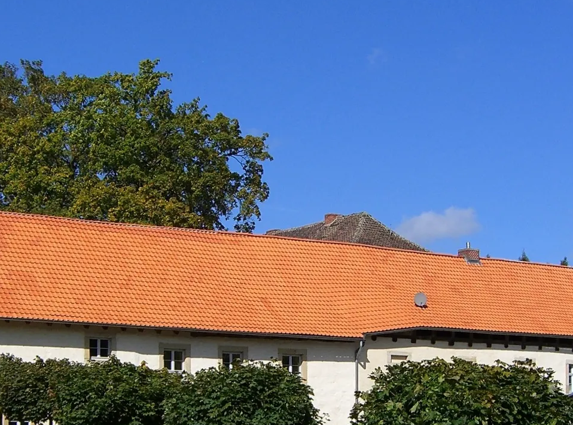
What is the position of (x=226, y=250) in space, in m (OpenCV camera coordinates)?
(-2.17, 1.38, 44.53)

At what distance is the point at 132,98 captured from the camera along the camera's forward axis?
51.2 meters

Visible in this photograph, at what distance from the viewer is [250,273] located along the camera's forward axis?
143ft

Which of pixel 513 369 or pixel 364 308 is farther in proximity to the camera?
pixel 364 308

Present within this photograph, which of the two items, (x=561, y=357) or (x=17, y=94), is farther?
(x=17, y=94)

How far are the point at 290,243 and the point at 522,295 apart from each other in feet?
29.2

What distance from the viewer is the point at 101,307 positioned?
126 ft

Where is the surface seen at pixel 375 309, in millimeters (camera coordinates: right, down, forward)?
(3099, 3370, 42804)

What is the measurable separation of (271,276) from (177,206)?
24.5 feet

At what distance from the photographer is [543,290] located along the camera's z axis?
46.7 meters

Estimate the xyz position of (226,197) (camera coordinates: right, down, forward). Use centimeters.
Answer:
(-258, -65, 5358)

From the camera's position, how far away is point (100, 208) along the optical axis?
4881cm

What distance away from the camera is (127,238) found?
42.6 metres

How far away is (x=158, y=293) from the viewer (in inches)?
1585

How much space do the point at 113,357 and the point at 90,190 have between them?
906 inches

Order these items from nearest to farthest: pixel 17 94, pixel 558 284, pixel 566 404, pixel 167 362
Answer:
pixel 566 404 < pixel 167 362 < pixel 558 284 < pixel 17 94

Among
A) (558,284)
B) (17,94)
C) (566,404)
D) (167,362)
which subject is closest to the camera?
(566,404)

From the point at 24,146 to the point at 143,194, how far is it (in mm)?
5193

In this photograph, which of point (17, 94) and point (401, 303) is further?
point (17, 94)

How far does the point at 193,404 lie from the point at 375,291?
23351mm

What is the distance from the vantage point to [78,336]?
123 feet

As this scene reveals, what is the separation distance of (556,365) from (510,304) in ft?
9.19

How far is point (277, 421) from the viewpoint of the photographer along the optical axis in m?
20.8
